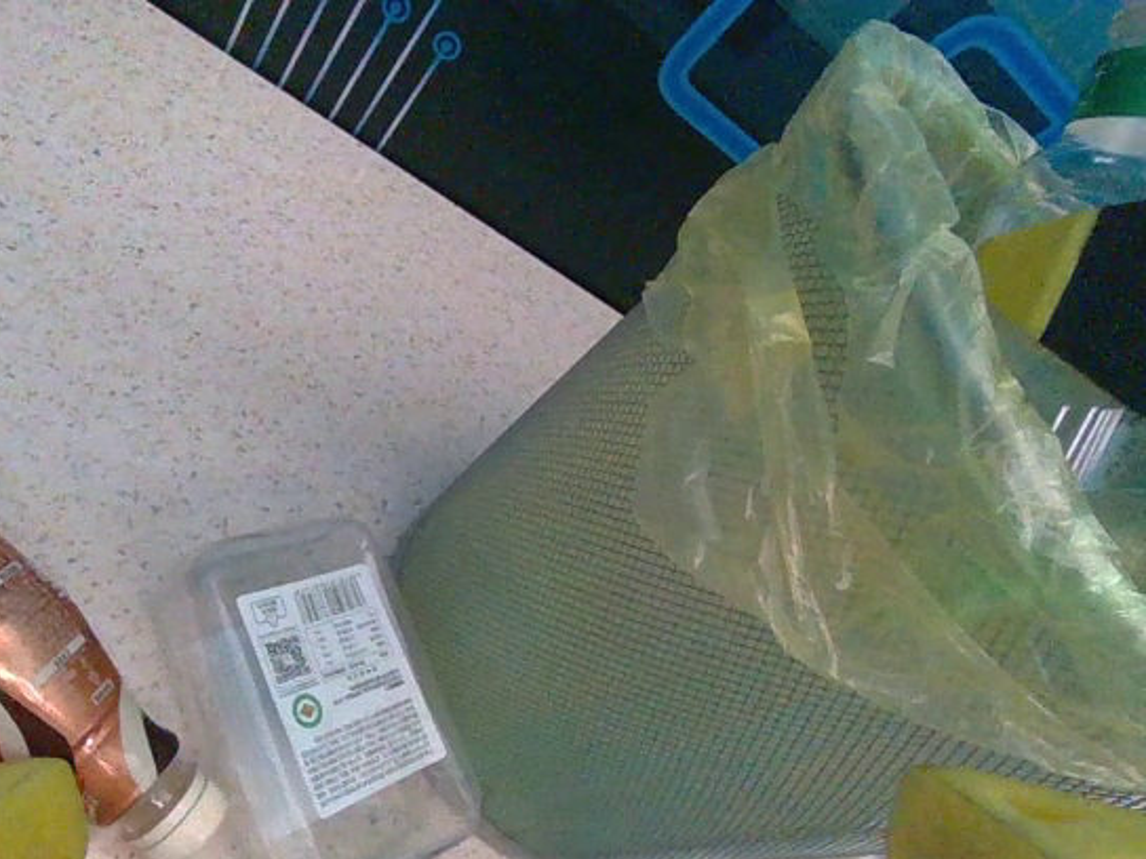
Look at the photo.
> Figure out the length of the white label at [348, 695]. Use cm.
I'd guess 8.3 cm.
